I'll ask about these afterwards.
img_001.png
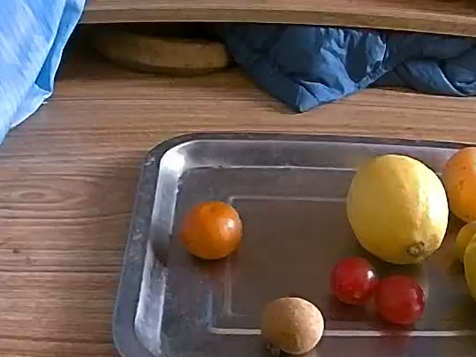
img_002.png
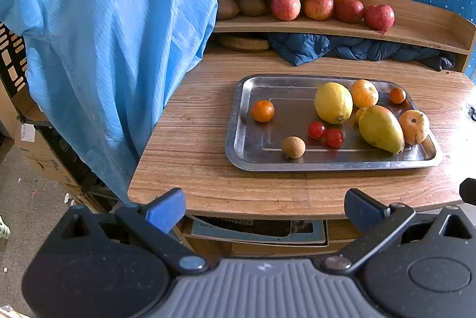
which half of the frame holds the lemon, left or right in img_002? right
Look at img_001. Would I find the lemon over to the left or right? right
